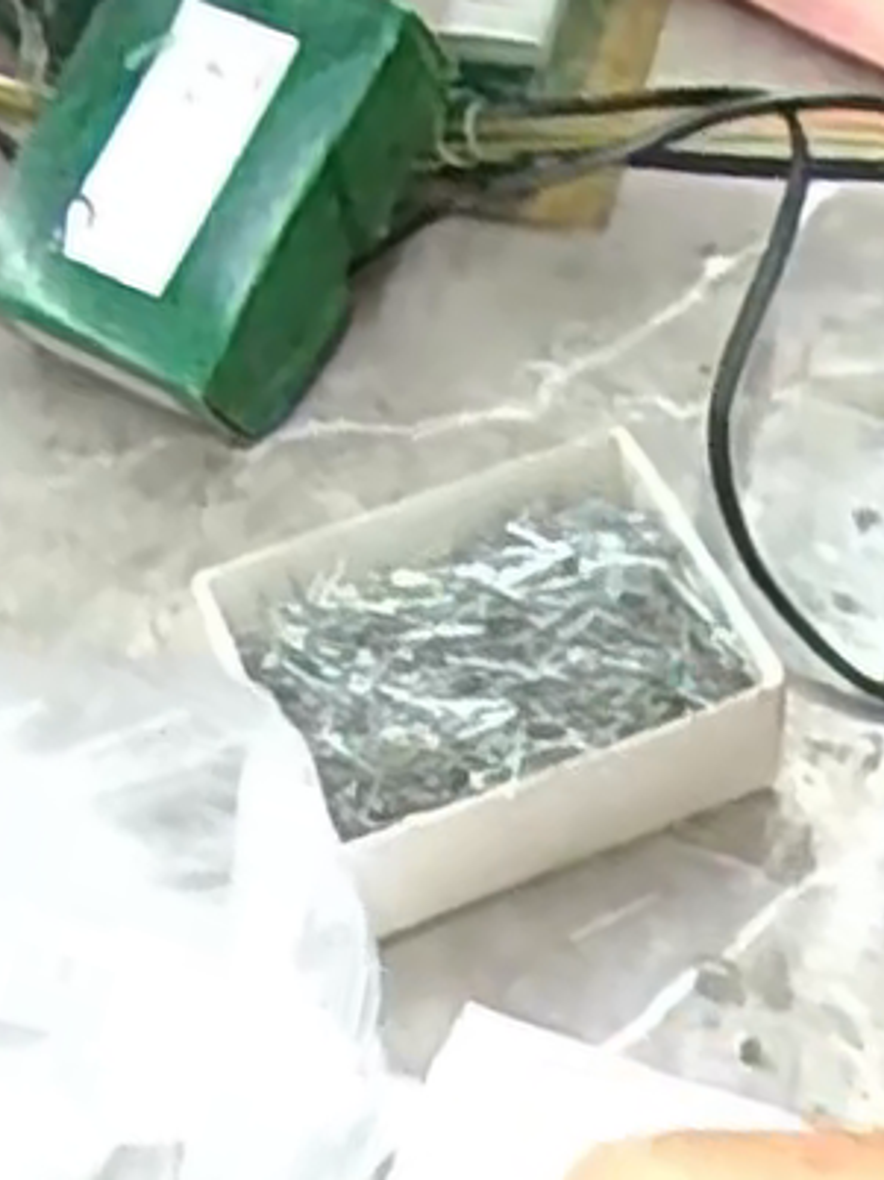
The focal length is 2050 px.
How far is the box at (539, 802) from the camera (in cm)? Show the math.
Endpoints: (231, 674), (678, 499)
Actual span ≈ 10.1 cm
Span in pixels = √((678 − 231)² + (674 − 499)²) = 480 px
Distance from the camera = focal length × actual span / span in pixels = 2050 × 10.1 / 480 = 43.1 cm
